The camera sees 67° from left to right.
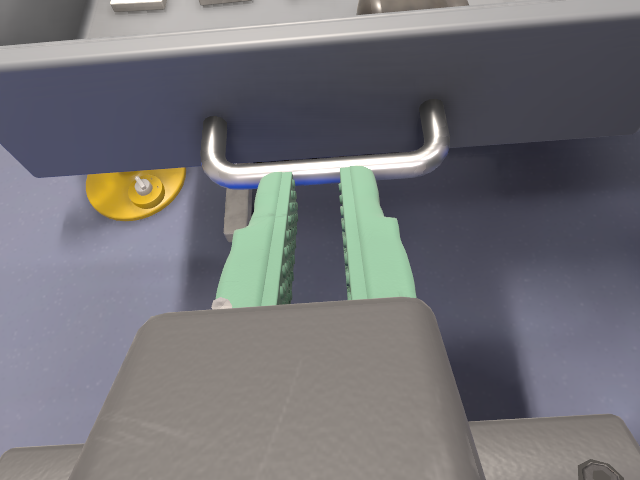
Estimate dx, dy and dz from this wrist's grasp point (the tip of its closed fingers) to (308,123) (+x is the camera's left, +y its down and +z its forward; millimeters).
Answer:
(4, -33, 39)

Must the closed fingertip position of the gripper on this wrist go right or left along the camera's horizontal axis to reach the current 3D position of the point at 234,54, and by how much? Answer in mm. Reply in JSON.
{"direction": "left", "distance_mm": 30}

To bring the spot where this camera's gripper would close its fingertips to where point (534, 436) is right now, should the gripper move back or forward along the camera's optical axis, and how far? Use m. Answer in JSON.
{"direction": "back", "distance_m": 0.108}

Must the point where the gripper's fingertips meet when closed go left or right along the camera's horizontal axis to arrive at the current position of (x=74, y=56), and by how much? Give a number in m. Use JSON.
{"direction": "left", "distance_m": 0.087}

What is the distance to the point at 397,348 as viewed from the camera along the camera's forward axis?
0.044m

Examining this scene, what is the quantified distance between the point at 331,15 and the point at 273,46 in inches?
4.29

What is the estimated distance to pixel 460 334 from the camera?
32.59 inches

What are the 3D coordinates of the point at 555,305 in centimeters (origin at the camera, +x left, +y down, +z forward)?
(-40.6, 11.3, 83.9)

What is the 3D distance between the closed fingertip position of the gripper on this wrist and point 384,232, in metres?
0.050

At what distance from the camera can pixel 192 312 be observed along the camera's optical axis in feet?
0.169

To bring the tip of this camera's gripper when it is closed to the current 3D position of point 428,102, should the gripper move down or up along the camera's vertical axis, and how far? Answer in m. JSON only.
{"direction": "up", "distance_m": 0.039}

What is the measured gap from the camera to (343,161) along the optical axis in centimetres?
18.5

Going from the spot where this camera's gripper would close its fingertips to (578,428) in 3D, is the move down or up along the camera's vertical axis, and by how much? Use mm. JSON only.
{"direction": "down", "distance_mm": 40}

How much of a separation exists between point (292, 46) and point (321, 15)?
0.353ft

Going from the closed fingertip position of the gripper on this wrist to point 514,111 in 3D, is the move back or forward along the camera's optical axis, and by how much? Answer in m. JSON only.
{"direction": "forward", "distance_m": 0.036}

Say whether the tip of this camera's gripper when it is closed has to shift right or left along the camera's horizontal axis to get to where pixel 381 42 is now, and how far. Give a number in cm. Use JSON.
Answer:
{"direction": "right", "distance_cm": 2.2}

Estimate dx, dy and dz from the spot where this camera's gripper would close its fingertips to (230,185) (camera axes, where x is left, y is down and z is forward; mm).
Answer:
(34, -4, 21)

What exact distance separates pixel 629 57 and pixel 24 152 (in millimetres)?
251

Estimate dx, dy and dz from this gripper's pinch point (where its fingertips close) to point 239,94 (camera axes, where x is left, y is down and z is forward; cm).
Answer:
(3.1, -4.0, 2.2)

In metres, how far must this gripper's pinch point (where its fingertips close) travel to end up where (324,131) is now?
0.053
